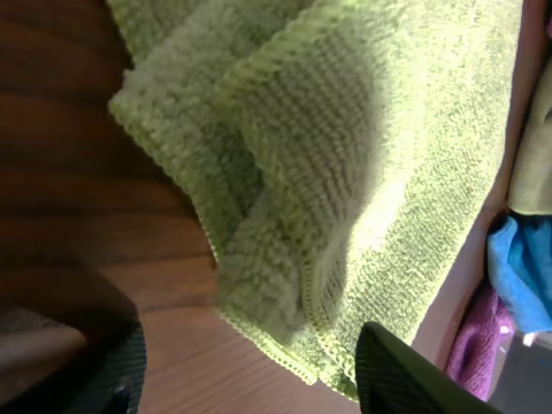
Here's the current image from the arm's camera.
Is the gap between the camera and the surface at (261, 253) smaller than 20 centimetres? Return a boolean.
true
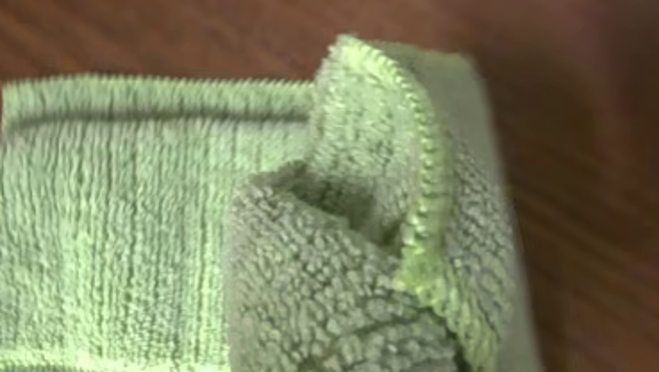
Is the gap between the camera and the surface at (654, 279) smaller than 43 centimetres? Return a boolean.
true
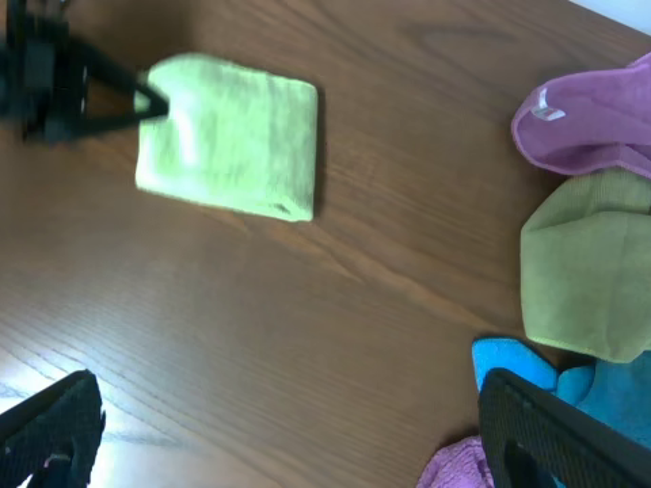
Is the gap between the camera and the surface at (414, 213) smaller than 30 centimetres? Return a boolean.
false
